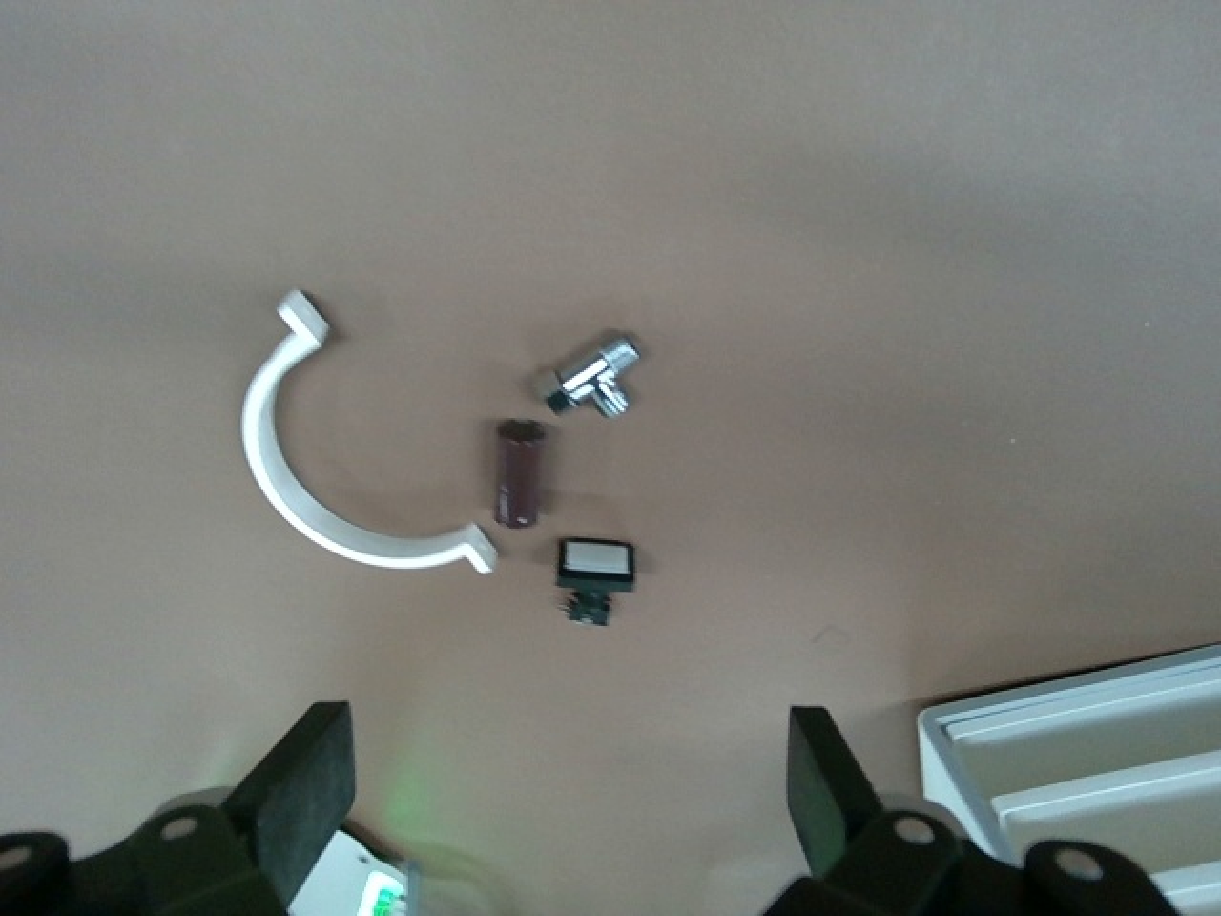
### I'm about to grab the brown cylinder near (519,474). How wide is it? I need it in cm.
Roughly 2.8 centimeters.

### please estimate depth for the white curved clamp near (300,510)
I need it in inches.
Roughly 18.0 inches.

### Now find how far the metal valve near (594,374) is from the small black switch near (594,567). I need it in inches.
Roughly 5.0 inches.

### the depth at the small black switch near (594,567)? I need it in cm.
Roughly 46.9 centimeters.

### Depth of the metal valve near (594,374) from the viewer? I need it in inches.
Roughly 16.4 inches.

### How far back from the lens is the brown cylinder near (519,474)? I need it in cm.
Roughly 43.9 centimeters.

